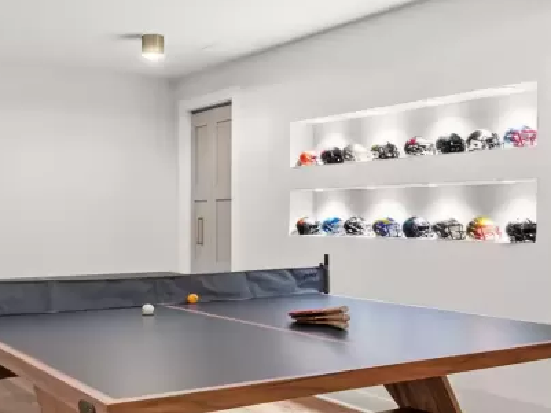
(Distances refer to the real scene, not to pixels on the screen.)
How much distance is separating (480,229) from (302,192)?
1437 millimetres

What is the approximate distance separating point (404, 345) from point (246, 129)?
10.8 ft

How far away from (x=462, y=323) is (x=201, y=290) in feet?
3.84

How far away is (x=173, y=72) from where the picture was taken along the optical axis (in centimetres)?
581

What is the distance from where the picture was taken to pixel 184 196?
6097mm

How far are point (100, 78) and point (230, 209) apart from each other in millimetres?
1399

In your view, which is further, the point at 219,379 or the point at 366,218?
the point at 366,218

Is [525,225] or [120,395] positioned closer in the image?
[120,395]

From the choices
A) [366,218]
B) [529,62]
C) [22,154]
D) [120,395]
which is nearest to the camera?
[120,395]

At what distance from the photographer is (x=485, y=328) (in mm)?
2477

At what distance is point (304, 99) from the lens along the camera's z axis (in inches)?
189

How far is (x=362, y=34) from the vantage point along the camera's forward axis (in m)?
4.37

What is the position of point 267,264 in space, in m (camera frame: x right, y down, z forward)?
(-0.06, 0.38, 5.07)

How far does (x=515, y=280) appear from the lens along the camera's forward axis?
3.53 meters

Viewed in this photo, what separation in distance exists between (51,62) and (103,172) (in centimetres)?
91

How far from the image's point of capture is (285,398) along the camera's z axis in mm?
1690

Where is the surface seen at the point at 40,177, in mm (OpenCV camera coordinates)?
(-1711, -209, 5531)

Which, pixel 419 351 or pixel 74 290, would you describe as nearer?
pixel 419 351

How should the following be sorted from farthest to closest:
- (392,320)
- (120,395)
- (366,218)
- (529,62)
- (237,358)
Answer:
1. (366,218)
2. (529,62)
3. (392,320)
4. (237,358)
5. (120,395)

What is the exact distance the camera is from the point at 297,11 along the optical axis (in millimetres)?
4171

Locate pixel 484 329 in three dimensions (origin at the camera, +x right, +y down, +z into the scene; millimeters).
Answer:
(659, 392, 2449)

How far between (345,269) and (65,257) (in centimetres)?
229

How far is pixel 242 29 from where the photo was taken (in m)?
4.55
